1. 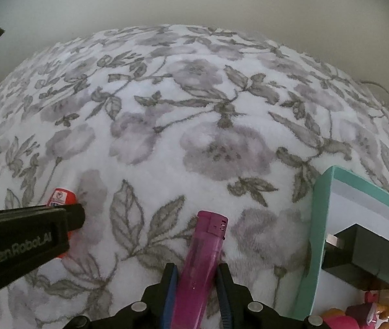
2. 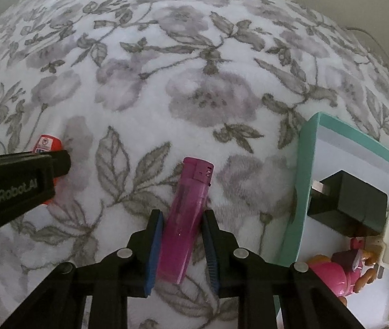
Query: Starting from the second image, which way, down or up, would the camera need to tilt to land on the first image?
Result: Up
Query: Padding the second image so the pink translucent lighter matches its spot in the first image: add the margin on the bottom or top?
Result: Top
